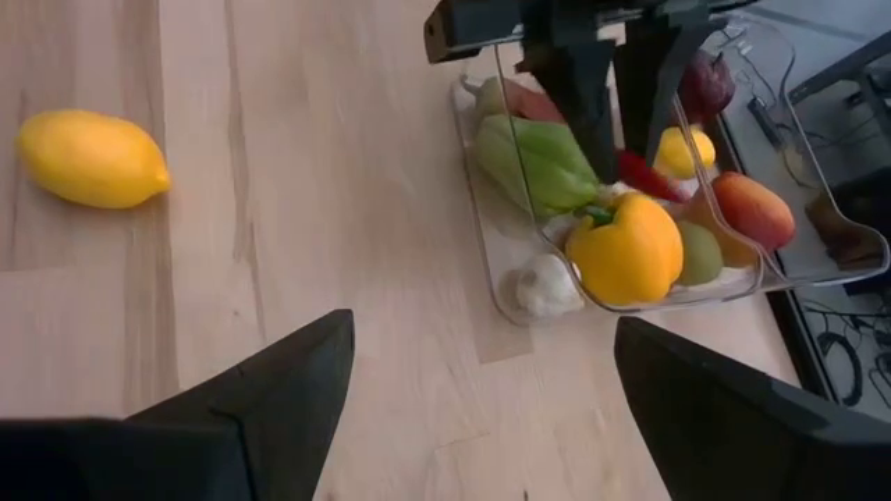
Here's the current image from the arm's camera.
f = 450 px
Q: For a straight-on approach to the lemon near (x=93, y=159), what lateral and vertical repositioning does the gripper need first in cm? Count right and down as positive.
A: [-19.2, -2.1]
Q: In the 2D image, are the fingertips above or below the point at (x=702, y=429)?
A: above
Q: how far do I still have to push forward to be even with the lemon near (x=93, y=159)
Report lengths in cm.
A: 13.5
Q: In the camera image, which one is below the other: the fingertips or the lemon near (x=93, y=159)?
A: the fingertips
